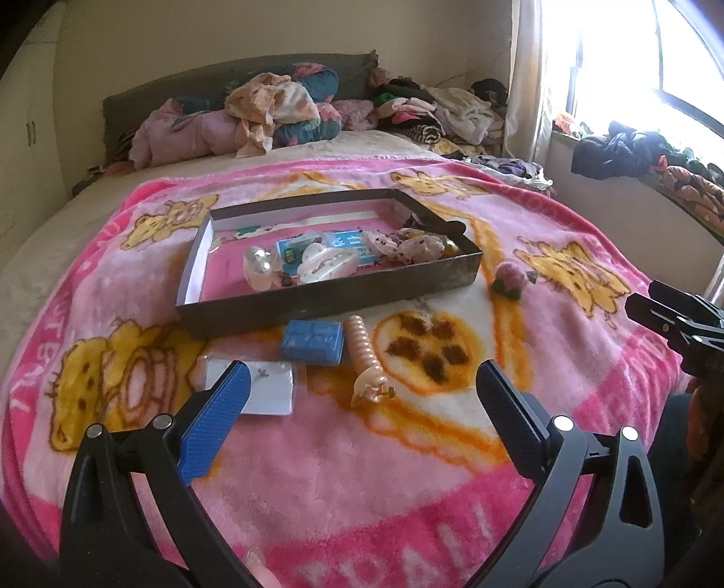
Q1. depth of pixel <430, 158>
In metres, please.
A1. 0.819 metres

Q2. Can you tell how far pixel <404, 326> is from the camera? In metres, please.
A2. 0.235 metres

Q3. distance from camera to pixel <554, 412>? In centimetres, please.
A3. 16.8 centimetres

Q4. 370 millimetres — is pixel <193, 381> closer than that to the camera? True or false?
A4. True

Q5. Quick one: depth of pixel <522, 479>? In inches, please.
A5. 5.2 inches

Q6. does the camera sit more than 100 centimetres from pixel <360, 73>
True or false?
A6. True

